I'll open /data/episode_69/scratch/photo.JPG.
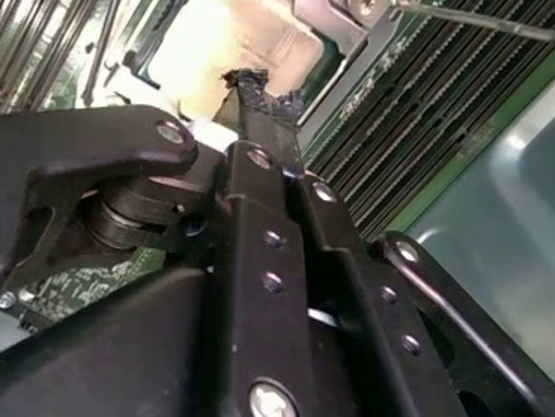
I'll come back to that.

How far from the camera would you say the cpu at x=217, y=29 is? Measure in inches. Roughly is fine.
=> The depth is 7 inches.
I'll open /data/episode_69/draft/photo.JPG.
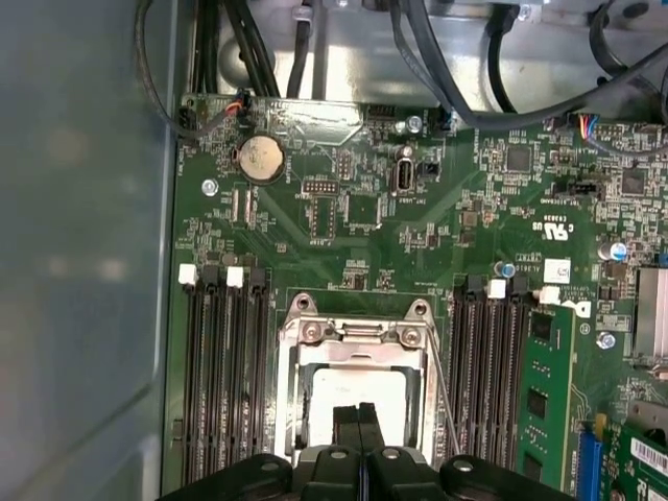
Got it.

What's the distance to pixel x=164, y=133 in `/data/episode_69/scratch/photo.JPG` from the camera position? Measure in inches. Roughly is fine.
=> 4 inches from the camera.
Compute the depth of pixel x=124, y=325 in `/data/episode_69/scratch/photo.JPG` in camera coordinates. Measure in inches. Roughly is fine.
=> About 3 inches.
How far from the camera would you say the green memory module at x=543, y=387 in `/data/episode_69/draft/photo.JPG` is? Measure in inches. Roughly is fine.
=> Its depth is about 7 inches.
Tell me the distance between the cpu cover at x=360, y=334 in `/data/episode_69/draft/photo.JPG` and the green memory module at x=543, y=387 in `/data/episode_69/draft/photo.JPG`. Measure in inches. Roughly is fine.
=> 3 inches
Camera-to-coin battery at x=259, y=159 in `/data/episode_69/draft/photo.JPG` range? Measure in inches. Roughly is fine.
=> The coin battery at x=259, y=159 in `/data/episode_69/draft/photo.JPG` sits about 7 inches away.
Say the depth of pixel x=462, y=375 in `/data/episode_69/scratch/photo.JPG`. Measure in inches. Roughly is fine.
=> Roughly 4 inches from the viewpoint.
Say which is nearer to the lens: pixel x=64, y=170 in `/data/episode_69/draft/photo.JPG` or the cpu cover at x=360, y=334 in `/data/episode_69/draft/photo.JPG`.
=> Pixel x=64, y=170 in `/data/episode_69/draft/photo.JPG` is nearer the lens.
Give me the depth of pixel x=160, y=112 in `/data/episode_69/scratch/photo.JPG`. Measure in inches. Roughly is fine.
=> Its depth is about 5 inches.
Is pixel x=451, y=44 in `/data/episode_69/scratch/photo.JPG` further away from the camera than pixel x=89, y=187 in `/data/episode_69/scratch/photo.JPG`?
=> yes
